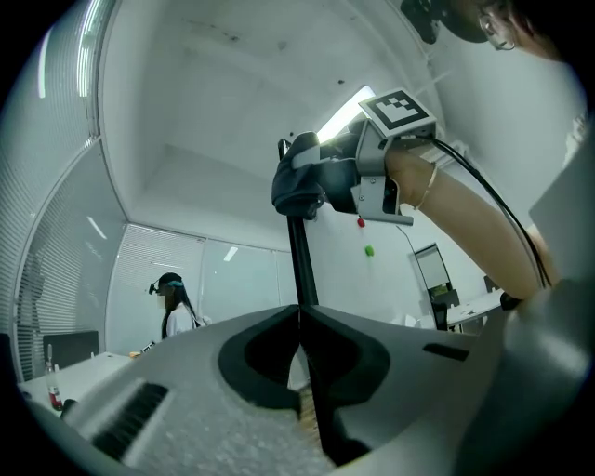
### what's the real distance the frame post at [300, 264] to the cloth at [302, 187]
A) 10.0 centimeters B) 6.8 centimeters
A

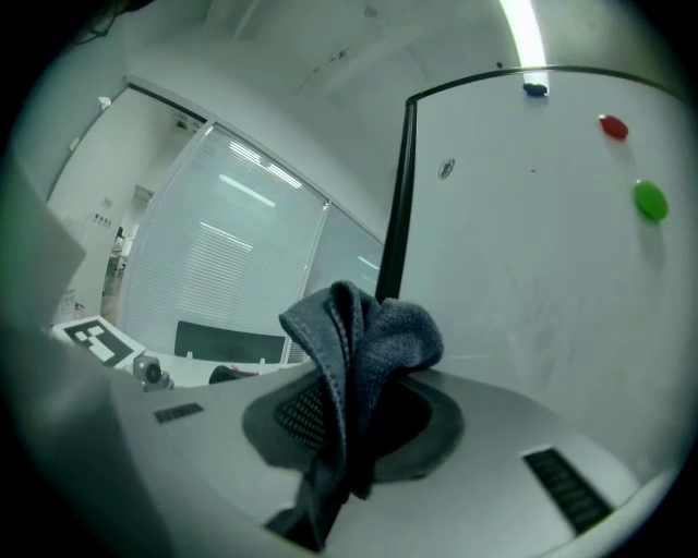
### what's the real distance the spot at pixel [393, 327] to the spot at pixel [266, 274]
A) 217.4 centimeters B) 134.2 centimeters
B

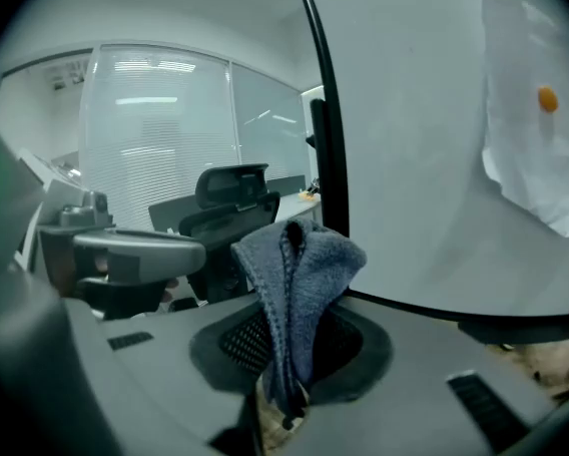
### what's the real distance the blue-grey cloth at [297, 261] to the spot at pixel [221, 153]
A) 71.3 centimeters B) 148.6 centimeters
B

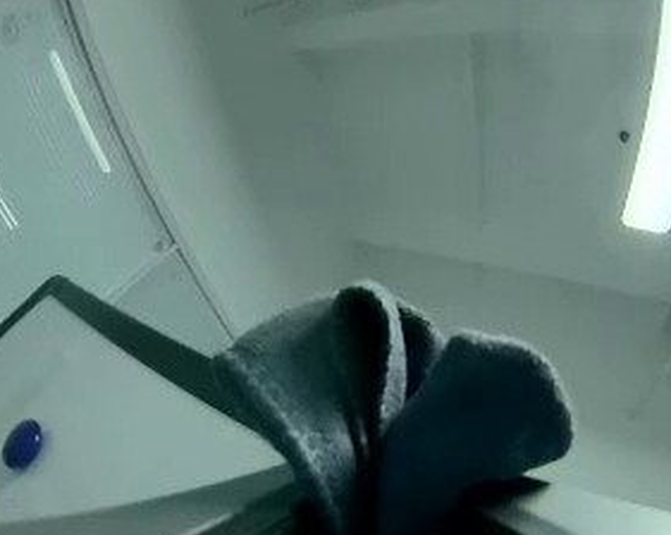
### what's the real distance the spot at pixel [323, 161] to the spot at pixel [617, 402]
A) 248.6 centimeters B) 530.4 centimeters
A

